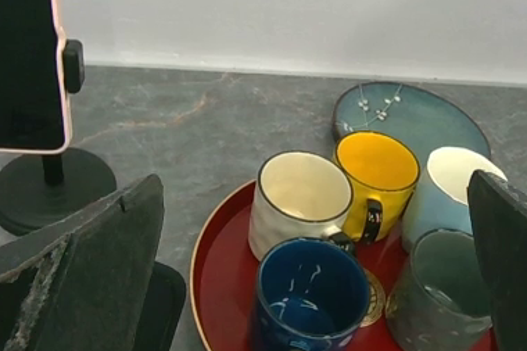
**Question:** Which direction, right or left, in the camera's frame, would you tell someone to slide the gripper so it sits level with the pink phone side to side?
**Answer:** left

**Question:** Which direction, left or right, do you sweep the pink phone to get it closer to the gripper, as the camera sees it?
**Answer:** right

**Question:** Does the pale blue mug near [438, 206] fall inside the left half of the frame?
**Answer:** no

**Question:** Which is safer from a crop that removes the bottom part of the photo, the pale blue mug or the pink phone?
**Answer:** the pink phone

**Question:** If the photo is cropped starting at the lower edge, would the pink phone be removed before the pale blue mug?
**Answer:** no

